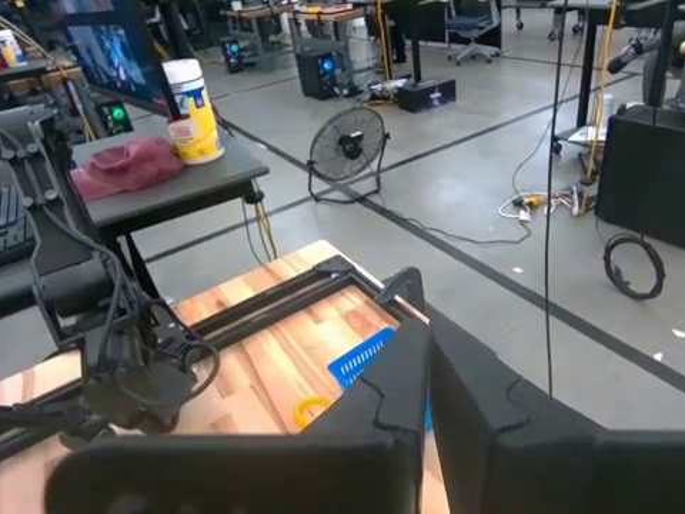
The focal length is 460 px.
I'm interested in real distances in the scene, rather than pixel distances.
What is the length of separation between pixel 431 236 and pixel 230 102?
13.209ft

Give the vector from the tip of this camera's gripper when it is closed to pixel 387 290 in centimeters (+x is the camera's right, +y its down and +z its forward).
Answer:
(5.9, 3.9, 68.7)

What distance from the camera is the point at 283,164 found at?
12.709 ft

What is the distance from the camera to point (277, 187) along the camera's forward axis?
349.6 cm

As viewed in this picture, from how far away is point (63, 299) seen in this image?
0.497 meters

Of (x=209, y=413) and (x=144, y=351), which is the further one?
(x=209, y=413)

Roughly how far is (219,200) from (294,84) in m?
5.458

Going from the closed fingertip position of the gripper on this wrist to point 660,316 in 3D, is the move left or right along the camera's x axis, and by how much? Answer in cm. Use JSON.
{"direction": "right", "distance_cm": 128.4}

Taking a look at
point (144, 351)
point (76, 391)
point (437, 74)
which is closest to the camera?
point (144, 351)

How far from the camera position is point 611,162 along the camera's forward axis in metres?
2.220

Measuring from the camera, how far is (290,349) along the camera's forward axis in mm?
757

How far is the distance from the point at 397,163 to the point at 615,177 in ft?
5.430

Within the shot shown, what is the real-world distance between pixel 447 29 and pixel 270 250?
5289 mm

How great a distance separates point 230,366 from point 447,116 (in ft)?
13.291

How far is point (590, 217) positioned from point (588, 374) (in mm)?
1182

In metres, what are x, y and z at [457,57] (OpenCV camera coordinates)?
(1.481, -2.552, 5.814)

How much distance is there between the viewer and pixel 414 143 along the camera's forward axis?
3835mm

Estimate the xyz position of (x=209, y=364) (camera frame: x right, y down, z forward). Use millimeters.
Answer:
(-210, 172, 757)

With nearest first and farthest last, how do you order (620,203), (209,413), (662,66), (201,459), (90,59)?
(201,459)
(209,413)
(90,59)
(620,203)
(662,66)

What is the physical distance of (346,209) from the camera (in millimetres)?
3029

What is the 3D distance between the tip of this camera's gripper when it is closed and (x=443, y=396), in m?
0.023

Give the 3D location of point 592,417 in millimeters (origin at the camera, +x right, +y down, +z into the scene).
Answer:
(835, 535, 1460)

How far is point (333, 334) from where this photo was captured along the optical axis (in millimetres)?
770

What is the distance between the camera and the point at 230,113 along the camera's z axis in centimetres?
533.7

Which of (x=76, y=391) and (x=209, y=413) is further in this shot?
(x=76, y=391)

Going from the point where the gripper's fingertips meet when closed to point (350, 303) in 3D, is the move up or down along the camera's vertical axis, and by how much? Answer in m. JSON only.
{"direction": "down", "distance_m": 0.064}

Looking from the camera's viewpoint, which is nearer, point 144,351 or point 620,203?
point 144,351
